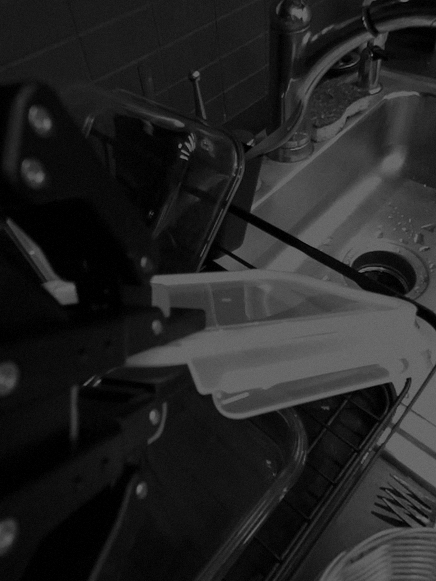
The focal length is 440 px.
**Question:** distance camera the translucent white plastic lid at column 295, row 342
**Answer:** Approximately 169 millimetres.

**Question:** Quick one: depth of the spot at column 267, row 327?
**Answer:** Approximately 167 millimetres.

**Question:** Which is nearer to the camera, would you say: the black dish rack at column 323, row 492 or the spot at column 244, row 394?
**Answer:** The spot at column 244, row 394.

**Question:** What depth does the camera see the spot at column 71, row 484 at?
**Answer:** Approximately 89 millimetres.

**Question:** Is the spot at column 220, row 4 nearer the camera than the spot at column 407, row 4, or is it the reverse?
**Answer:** The spot at column 407, row 4.

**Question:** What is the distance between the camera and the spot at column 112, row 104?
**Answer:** Approximately 372 millimetres.

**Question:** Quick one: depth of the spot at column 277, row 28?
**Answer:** Approximately 465 millimetres.

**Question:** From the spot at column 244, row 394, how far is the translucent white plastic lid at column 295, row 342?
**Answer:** Approximately 28 millimetres.

